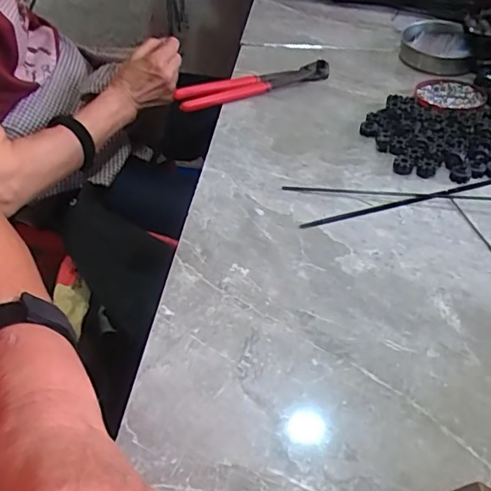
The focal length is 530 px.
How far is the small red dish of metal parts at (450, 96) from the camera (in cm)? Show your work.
Edge pixels: (413, 92), (486, 96)
Physical span ≈ 8.7 cm
Span in pixels = √((486 - 413)² + (96 - 92)²) = 73 px
Depth = focal length × physical span / span in pixels = 530 × 8.7 / 73 = 63.2 cm
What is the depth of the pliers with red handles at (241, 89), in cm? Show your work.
Edge pixels: (174, 101), (329, 67)
Physical span ≈ 19.6 cm
Span in pixels = √((329 - 174)² + (101 - 67)²) = 159 px
Depth = focal length × physical span / span in pixels = 530 × 19.6 / 159 = 65.3 cm
